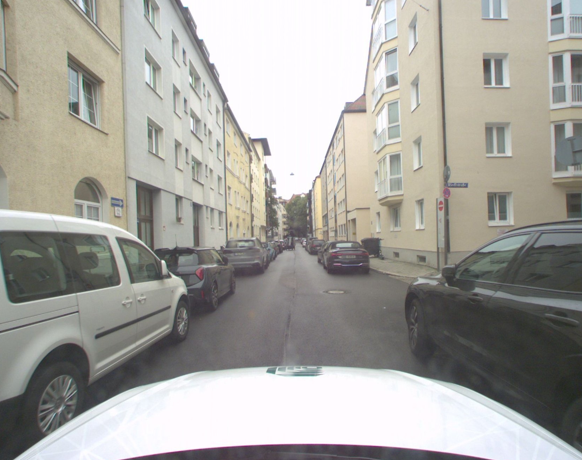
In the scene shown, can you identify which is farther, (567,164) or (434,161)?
(434,161)

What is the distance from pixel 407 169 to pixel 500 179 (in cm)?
440

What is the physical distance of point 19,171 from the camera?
741 cm

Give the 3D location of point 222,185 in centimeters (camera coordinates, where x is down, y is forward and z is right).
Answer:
(-362, 2831, -570)

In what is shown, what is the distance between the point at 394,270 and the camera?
45.8 feet

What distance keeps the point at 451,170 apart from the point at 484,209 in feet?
6.83

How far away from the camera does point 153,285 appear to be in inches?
172

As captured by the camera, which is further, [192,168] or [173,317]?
[192,168]

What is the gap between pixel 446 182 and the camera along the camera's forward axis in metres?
13.0

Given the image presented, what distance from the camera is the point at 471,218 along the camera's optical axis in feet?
44.7

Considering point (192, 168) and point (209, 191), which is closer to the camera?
point (192, 168)

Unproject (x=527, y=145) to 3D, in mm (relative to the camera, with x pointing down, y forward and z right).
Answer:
(-3343, 13894, 9547)

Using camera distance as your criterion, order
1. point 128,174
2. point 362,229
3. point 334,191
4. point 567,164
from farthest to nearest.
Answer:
point 334,191
point 362,229
point 128,174
point 567,164

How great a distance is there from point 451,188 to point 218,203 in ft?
57.0

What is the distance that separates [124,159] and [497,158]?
14.2 meters

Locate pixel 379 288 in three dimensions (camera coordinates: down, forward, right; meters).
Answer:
(1.69, 9.90, 2.58)

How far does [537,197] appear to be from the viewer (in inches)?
547

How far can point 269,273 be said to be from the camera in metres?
15.6

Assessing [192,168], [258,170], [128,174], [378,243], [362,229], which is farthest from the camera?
[258,170]

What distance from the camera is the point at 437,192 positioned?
13.8 m

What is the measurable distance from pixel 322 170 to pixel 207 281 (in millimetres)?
61235

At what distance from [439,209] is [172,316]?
37.8 feet

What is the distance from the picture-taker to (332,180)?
5012 cm
